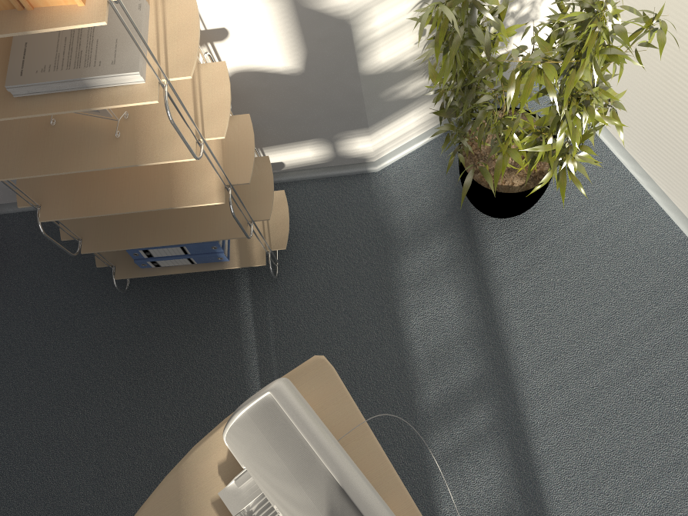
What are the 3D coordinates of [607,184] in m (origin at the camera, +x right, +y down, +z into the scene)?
(0.97, -0.27, 2.50)

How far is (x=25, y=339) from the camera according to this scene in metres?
2.57

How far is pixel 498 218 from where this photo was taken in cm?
244

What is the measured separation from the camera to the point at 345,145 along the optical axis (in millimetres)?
2505

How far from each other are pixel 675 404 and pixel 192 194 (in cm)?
166

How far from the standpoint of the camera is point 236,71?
2079 millimetres

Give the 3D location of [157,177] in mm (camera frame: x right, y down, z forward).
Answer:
(-543, -235, 2007)

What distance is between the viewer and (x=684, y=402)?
2.18m

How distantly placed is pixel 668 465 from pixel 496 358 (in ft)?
2.04

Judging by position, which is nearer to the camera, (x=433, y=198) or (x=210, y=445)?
(x=210, y=445)

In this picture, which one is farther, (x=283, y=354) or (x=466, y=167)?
(x=283, y=354)

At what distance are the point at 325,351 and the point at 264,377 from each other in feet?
0.77

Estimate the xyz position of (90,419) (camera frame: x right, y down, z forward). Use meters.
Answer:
(-0.89, 0.57, 2.42)

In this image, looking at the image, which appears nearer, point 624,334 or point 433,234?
point 624,334

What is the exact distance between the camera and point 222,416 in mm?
2365

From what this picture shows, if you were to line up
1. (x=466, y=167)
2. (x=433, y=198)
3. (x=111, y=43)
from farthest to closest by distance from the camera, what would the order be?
(x=433, y=198) → (x=466, y=167) → (x=111, y=43)

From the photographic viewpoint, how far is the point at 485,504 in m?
2.15

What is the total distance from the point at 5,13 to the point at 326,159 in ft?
4.64

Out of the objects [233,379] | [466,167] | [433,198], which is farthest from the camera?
[433,198]

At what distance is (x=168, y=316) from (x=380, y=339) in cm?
79

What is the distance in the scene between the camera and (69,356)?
2.52 meters

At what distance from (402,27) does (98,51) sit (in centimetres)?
91

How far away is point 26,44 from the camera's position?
1544 millimetres
